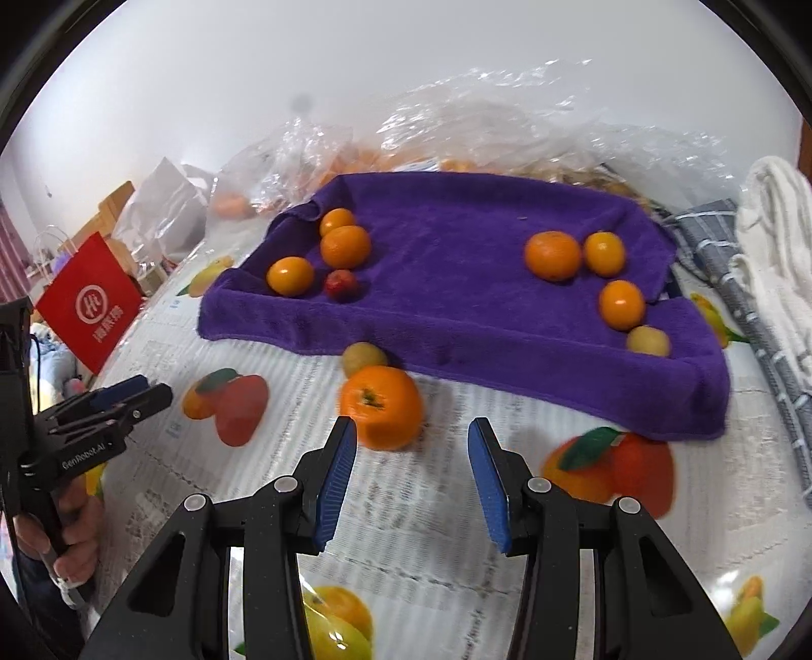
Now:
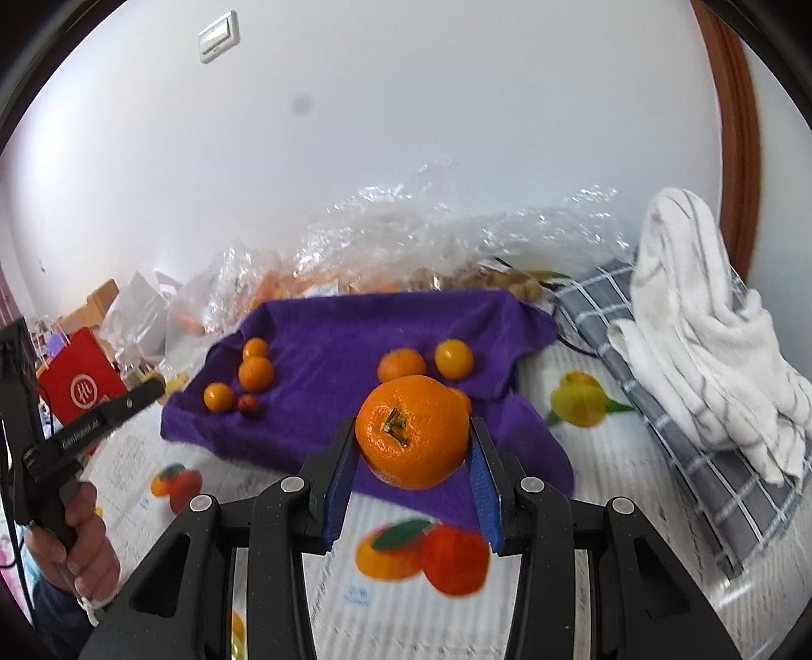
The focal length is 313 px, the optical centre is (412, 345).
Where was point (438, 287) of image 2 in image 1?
[558, 182]
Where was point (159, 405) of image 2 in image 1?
[193, 298]
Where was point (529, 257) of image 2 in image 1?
[644, 175]
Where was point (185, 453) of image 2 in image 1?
[239, 353]
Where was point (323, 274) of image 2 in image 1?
[416, 151]
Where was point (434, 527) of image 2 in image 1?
[623, 438]
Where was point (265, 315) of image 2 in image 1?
[343, 188]
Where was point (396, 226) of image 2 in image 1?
[510, 113]
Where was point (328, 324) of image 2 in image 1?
[428, 202]
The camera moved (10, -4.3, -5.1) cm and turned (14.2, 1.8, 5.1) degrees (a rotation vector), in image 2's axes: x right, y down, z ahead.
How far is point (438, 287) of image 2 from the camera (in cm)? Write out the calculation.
Same point in image 1: (558, 182)
Lens distortion: too large to triangulate
Depth ≈ 35.6 cm
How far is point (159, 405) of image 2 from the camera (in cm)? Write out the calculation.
Same point in image 1: (193, 298)
Lens distortion: too large to triangulate
Depth ≈ 31.8 cm
